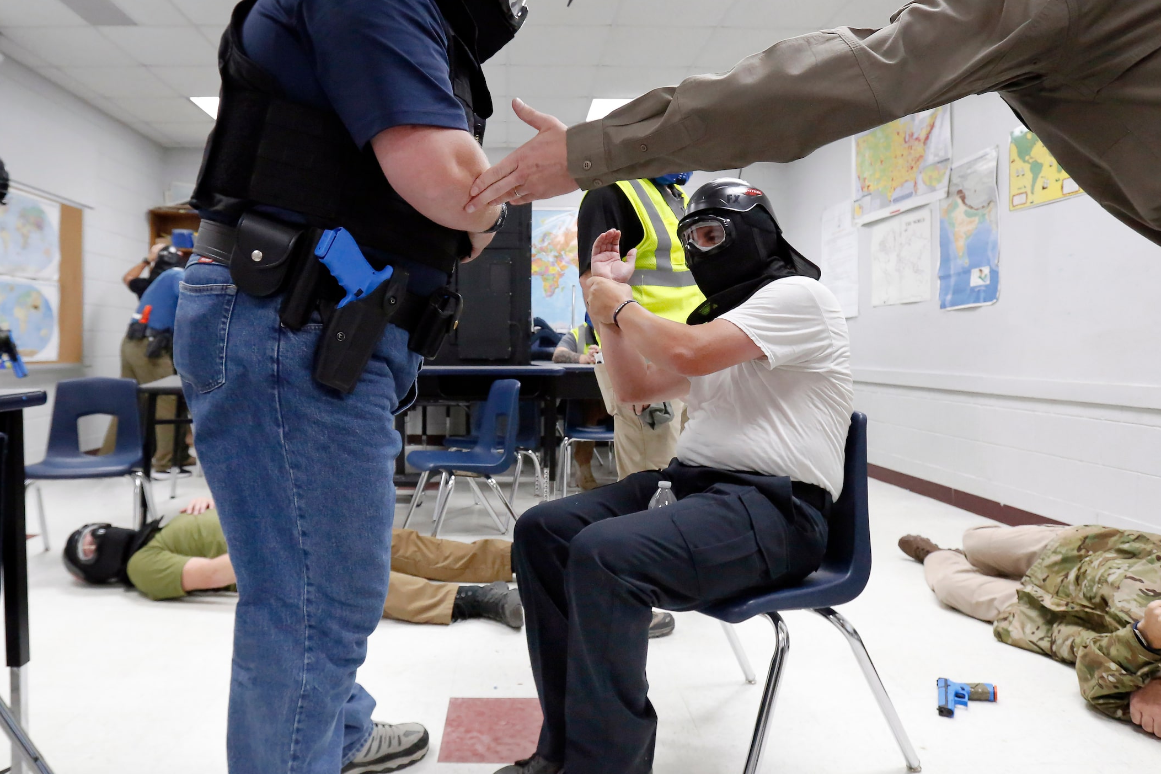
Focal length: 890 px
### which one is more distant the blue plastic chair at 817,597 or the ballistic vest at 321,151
the blue plastic chair

